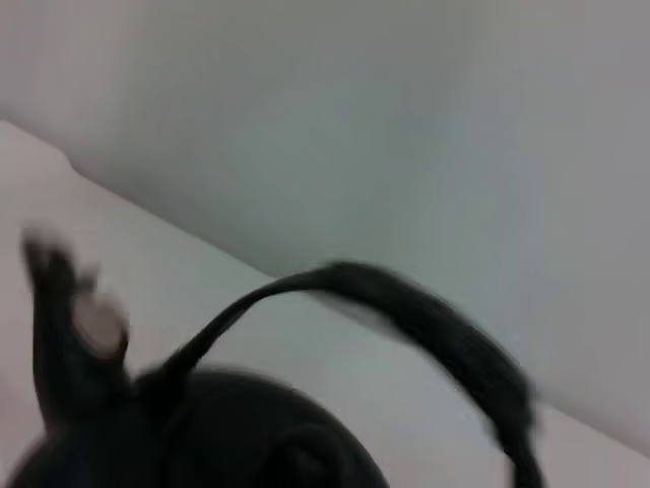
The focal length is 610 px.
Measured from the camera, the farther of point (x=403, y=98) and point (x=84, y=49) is point (x=84, y=49).
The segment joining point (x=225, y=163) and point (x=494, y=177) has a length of 228 millimeters.
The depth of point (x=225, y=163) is 529 millimeters.
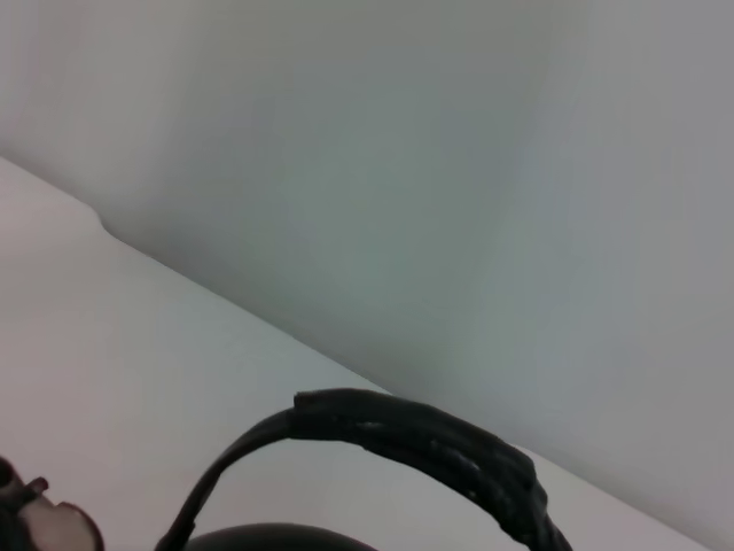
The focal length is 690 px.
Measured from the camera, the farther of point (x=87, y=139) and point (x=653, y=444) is point (x=87, y=139).
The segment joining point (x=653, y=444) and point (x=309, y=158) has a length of 308 millimeters.
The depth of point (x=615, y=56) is 411 millimeters.
